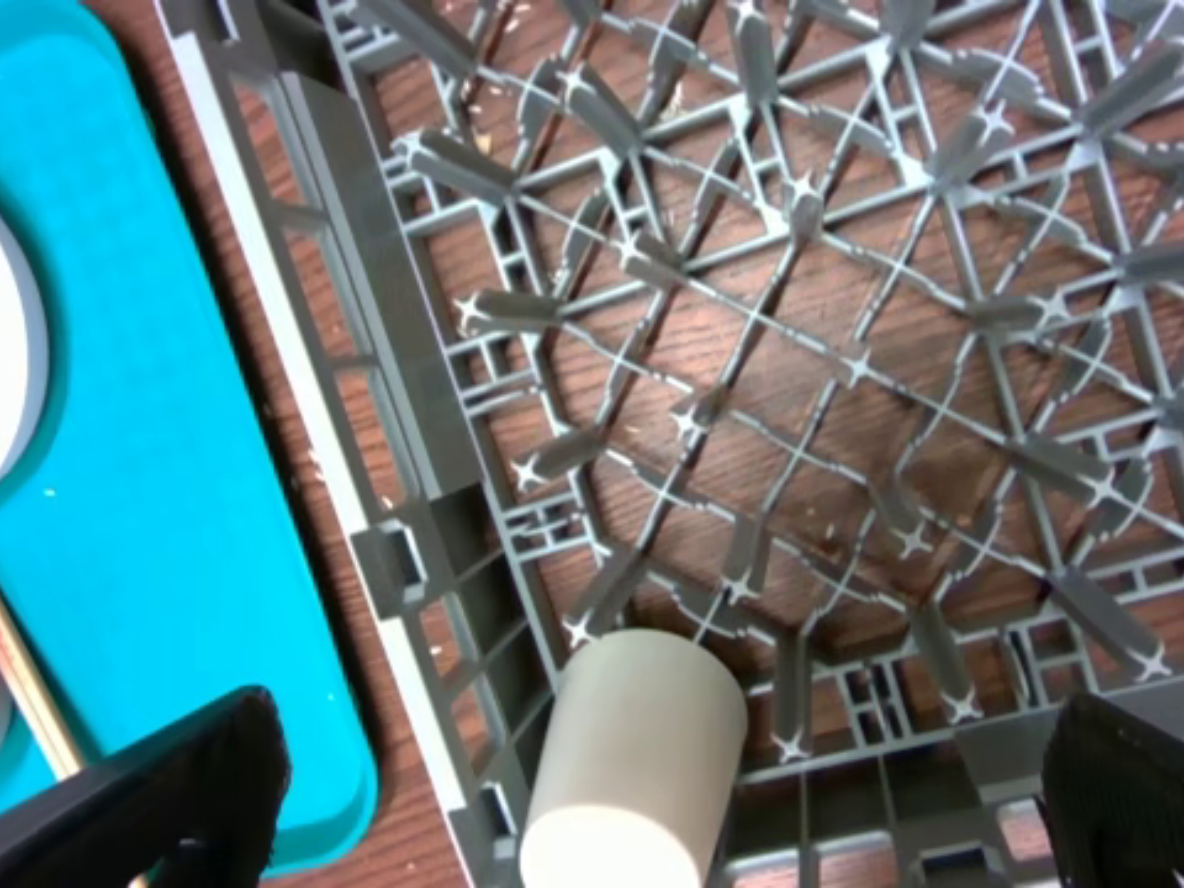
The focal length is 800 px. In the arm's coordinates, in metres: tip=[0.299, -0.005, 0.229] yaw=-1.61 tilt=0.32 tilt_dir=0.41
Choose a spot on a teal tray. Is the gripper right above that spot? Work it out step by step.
Teal tray: at (134, 529)
Going straight down, the gripper lands at: (748, 449)
Offset right in the image ~ -0.290 m
Offset up in the image ~ -0.047 m
Image right, in the arm's axes = (cos(yaw), sin(yaw)) = (cos(-1.61), sin(-1.61)) = (-0.039, -0.999)
Image up, in the arm's axes = (-sin(yaw), cos(yaw)) = (0.999, -0.039)
Move = offset right * image right + offset up * image up = -0.290 * (-0.039, -0.999) + (-0.047) * (0.999, -0.039) = (-0.036, 0.292) m
Goal = tip + move = (0.299, -0.005) + (-0.036, 0.292) = (0.263, 0.287) m
Distance to move = sqrt((-0.036)**2 + 0.292**2) = 0.294 m
Lined up (within 0.02 m)? 0.294 >= 0.02, so no
